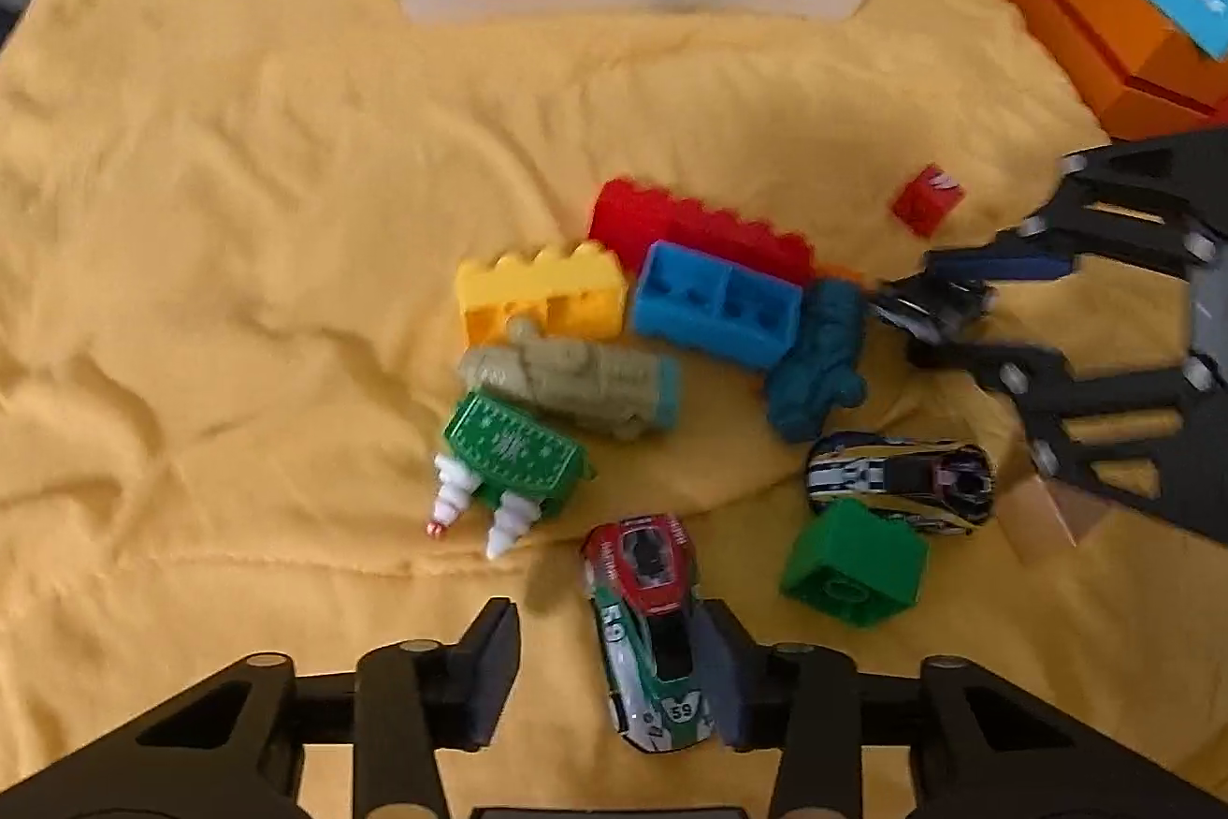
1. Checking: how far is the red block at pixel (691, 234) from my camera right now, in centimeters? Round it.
21 centimeters
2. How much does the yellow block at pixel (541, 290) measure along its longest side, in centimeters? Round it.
5 centimeters
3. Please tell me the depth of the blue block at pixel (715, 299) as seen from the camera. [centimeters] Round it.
21 centimeters
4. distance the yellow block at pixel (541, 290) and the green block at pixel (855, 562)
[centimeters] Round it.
12 centimeters
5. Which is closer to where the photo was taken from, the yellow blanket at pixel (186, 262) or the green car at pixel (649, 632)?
the green car
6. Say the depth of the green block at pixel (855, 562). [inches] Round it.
7 inches
